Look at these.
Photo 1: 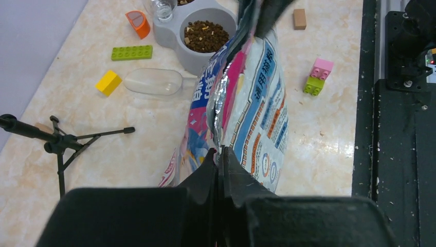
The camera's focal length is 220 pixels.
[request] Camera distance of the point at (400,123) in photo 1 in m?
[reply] 0.415
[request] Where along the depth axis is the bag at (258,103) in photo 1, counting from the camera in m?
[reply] 0.186
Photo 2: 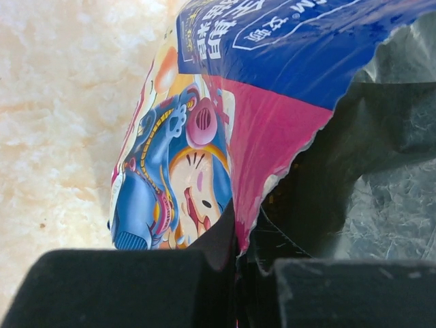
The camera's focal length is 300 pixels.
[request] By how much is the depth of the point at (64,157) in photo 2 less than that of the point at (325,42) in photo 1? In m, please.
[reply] 0.085
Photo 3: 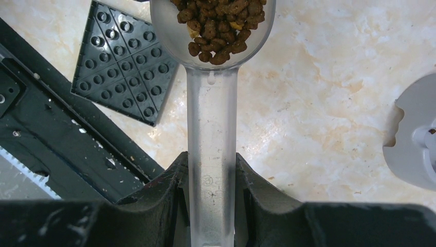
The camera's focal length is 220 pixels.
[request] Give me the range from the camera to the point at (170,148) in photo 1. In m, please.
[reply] 0.441
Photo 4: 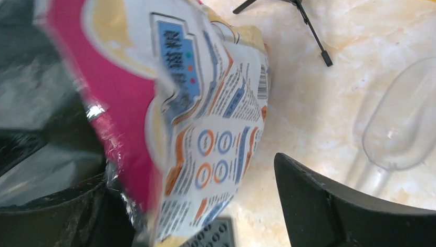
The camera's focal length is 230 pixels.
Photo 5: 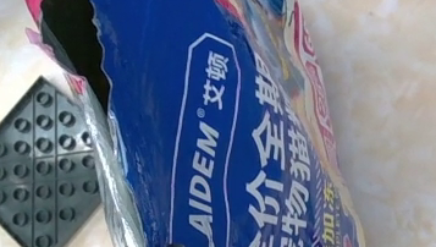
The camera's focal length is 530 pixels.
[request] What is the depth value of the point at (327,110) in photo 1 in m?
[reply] 0.441
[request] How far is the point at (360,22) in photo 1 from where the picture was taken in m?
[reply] 0.506
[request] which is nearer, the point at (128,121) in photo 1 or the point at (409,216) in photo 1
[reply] point at (409,216) in photo 1
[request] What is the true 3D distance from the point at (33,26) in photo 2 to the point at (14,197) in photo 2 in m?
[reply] 0.223
